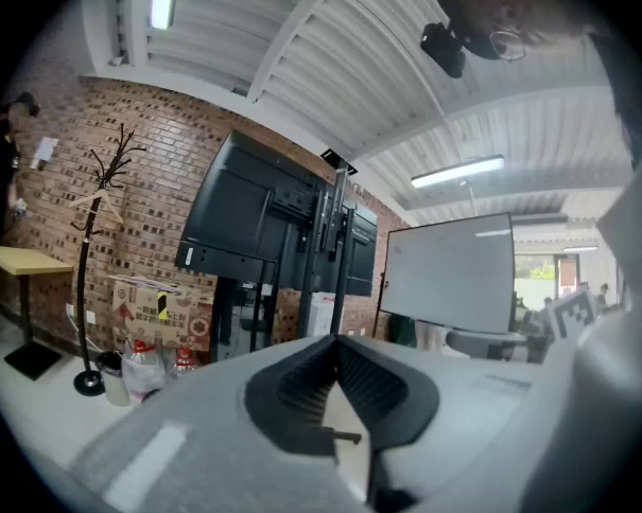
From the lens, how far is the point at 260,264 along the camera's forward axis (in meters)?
0.64

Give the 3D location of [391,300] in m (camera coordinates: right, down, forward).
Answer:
(0.685, 0.433, 1.457)

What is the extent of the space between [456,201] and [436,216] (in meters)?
0.96

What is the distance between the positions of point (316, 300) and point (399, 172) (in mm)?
2273

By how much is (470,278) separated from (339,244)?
3.352ft

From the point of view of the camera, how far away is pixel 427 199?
2.65 meters

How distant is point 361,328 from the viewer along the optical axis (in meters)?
2.06

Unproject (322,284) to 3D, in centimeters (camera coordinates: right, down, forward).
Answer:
(0.5, 14.8, 83.2)

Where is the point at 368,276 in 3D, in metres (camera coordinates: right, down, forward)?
(0.342, 0.141, 1.108)

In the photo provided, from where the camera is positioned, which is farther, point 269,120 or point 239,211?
point 269,120

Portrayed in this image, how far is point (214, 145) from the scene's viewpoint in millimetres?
1049

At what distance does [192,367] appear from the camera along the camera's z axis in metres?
0.64

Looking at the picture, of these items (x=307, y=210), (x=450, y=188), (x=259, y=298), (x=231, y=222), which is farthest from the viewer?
(x=450, y=188)

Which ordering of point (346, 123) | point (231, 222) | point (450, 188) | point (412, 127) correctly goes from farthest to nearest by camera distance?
point (450, 188) > point (346, 123) > point (412, 127) > point (231, 222)

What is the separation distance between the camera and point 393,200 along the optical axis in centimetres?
268.4

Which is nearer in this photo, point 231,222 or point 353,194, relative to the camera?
point 231,222

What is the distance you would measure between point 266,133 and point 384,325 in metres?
2.99

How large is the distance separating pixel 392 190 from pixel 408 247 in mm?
1704

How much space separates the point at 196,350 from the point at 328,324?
37.94 inches

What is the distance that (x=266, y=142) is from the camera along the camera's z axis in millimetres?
1329

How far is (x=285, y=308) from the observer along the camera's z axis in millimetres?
1432

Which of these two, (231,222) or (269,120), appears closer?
(231,222)

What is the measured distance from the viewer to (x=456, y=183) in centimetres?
200.5
